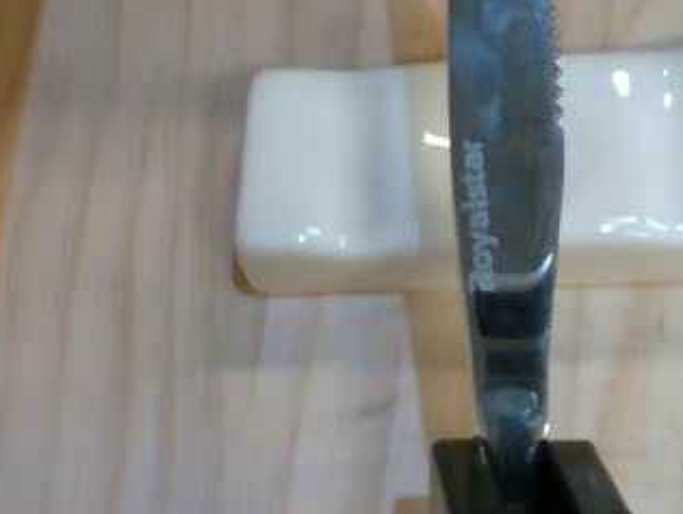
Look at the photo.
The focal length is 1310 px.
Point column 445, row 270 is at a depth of 9.9 inches.
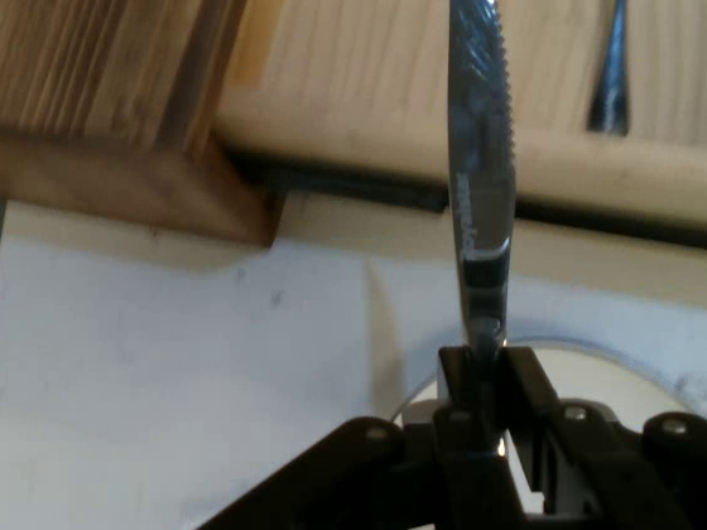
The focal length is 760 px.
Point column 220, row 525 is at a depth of 4.2 inches.
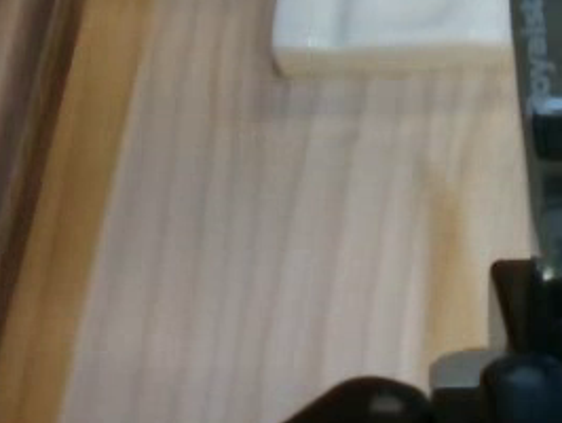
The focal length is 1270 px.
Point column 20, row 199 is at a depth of 14.3 inches.
